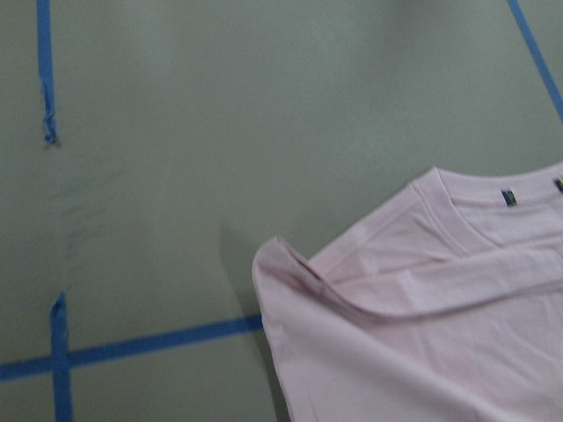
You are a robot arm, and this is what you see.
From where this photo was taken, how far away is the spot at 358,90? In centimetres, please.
32.5 centimetres.
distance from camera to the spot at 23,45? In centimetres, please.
30.8 centimetres.
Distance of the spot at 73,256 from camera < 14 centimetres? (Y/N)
N.
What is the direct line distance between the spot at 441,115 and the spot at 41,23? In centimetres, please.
32.0 centimetres.
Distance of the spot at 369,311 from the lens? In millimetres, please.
269 millimetres.
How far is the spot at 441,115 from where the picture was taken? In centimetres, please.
32.6 centimetres.
